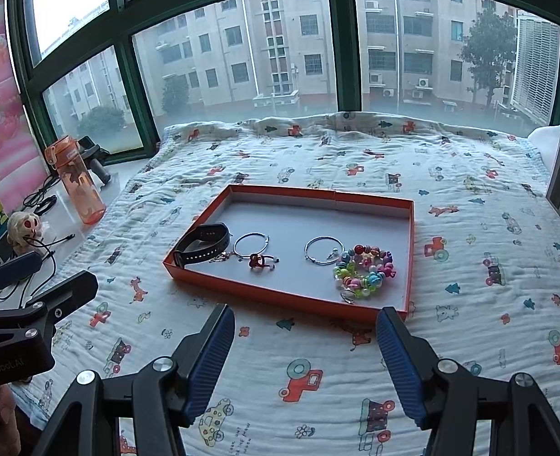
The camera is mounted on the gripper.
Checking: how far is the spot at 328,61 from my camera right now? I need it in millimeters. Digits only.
582

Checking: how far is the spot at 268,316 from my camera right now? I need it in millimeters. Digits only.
299

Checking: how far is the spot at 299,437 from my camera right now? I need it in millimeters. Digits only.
190

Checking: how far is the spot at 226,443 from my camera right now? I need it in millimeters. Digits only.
190

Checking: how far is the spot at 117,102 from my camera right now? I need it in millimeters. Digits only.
765

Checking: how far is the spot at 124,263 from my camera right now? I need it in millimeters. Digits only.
414

